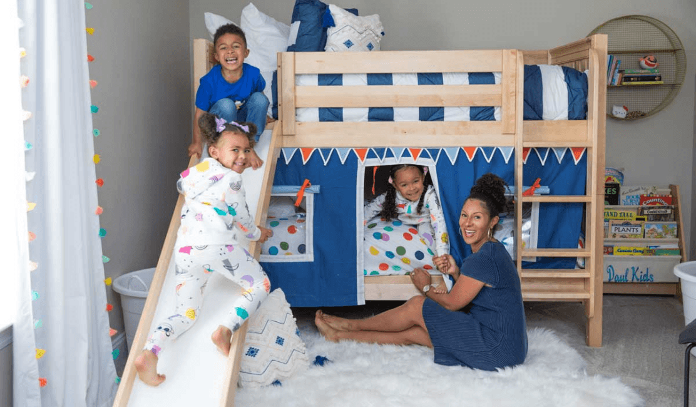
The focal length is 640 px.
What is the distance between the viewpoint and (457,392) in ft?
7.67

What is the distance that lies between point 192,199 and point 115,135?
2.67ft

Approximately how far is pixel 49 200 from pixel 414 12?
296 cm

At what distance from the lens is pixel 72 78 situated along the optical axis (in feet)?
6.97

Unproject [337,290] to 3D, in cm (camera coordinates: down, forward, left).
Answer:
(42, 310, 5)

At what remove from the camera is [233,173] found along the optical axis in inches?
91.0

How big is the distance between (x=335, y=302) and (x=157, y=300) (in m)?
0.96

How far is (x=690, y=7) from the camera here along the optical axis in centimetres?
421

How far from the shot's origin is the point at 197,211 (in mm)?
2279

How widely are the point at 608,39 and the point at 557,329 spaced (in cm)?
210

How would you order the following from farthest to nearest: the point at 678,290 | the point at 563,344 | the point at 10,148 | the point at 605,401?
the point at 678,290 > the point at 563,344 > the point at 605,401 > the point at 10,148

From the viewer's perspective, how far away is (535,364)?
261cm

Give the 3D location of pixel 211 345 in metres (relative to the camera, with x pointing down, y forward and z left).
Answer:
(0.50, 2.24, 0.48)

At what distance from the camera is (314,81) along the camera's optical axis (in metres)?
3.06

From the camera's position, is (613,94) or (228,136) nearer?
(228,136)

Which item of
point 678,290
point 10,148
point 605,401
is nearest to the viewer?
point 10,148

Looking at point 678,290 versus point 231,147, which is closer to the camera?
point 231,147

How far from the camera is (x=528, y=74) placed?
3.06 metres

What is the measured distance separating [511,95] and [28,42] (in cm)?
204

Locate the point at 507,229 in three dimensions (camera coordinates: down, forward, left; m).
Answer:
(0.13, 3.24, -0.81)

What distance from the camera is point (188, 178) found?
2297 millimetres

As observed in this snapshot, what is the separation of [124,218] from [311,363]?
113cm

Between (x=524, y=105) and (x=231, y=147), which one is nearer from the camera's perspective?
(x=231, y=147)
